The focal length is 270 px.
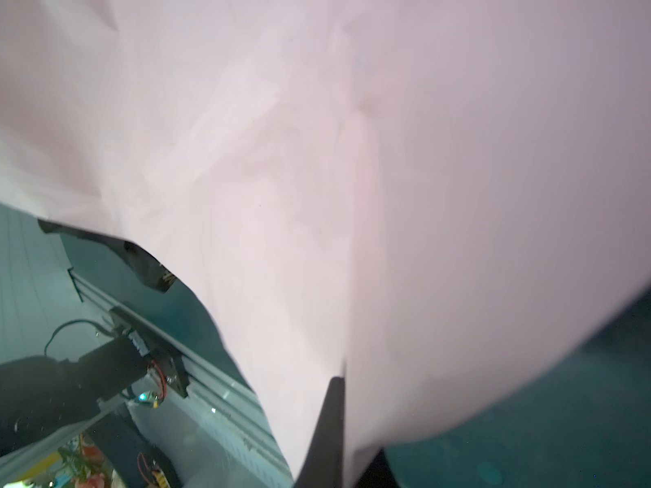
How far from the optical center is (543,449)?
0.363 feet

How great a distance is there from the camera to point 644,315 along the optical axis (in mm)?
79

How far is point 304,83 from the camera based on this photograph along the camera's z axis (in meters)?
0.098

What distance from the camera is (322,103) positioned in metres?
0.097

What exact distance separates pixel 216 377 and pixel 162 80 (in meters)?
0.274

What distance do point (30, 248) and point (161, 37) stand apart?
0.637 metres

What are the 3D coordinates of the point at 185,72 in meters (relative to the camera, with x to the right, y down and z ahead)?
(-0.065, -0.075, 0.129)

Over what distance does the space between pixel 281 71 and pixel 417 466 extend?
0.203m

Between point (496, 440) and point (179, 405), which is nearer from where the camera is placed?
point (496, 440)

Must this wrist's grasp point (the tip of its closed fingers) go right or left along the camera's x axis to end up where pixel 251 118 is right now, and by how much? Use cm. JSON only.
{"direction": "left", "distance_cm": 3.5}

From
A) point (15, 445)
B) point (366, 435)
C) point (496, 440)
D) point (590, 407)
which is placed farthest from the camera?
point (15, 445)

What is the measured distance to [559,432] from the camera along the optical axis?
4.11 inches

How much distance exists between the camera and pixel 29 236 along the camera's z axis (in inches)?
21.03

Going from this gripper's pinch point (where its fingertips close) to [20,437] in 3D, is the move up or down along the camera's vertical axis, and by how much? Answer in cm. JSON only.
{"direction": "down", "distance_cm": 13.0}

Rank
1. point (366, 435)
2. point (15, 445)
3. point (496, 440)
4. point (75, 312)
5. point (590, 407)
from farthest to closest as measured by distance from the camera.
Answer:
point (75, 312) > point (15, 445) > point (496, 440) > point (590, 407) > point (366, 435)

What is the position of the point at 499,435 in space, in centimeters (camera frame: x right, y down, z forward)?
(7.8, 8.0, 12.1)

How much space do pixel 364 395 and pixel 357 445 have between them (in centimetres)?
7.4

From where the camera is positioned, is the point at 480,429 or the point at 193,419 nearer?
the point at 480,429

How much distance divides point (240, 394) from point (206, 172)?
22.5 cm

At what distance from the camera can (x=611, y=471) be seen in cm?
9.7

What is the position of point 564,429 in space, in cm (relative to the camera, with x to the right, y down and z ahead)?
(9.3, 6.7, 10.3)

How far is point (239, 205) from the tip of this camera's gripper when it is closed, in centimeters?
9.0

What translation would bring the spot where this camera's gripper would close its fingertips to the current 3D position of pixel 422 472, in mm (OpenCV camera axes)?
(52, 76, 63)

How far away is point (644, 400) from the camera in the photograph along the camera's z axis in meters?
0.085

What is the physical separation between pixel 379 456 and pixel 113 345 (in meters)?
0.418

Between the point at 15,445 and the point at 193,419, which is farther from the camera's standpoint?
the point at 193,419

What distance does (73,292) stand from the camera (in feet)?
2.049
